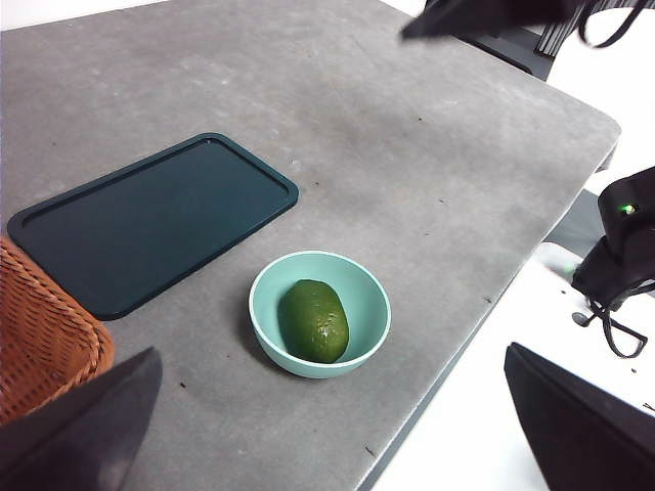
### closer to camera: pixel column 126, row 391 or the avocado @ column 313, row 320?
Pixel column 126, row 391.

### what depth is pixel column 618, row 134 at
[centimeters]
84.0 cm.

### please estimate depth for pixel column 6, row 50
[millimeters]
670 mm.

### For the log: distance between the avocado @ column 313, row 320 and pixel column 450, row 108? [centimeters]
54.3 cm.

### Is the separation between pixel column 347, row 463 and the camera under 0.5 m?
Yes.

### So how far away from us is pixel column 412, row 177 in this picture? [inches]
25.0 in.

